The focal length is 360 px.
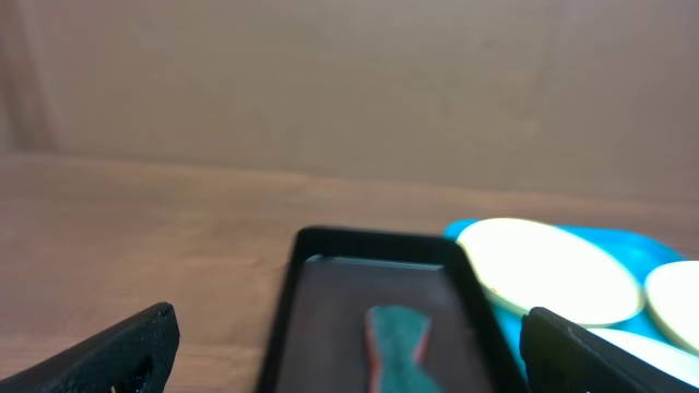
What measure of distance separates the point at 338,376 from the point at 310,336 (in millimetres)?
44

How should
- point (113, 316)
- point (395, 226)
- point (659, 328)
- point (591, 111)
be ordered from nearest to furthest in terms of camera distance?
point (113, 316)
point (659, 328)
point (395, 226)
point (591, 111)

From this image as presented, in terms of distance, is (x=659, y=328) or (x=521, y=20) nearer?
(x=659, y=328)

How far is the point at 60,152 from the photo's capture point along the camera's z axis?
620mm

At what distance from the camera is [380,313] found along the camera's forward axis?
308mm

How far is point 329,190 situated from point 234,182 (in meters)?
0.15

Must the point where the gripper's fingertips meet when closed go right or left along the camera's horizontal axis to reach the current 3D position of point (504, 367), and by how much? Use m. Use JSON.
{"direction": "right", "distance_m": 0.120}

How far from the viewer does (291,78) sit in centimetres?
56.4

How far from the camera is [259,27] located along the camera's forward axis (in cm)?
53.1

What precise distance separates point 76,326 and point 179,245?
0.13m

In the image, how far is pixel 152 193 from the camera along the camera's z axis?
1.690 feet

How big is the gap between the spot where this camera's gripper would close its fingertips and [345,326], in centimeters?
24.0

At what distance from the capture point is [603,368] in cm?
6.6

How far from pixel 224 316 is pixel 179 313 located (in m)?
0.04

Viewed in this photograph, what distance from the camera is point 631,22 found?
0.53m

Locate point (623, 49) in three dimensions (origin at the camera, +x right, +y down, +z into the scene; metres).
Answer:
(0.425, -0.230, 0.547)

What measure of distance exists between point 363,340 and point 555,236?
0.32 m

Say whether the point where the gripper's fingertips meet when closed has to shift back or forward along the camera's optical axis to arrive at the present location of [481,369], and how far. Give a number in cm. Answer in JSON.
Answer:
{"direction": "forward", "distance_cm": 19.5}

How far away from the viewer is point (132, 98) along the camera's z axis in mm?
578

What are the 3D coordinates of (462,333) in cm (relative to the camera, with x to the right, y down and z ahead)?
(10.2, 12.5, 32.3)

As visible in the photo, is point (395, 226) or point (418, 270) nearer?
point (418, 270)

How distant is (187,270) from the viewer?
37.4 centimetres

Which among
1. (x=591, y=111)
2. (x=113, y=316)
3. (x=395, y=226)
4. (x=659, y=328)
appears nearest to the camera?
(x=113, y=316)

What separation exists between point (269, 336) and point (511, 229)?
35.9 cm

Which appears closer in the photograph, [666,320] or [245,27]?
[666,320]

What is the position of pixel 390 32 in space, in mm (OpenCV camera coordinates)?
(60, -250, 535)

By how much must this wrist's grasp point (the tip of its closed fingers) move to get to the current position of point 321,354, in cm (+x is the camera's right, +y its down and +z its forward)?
(-2.3, 9.6, 19.7)
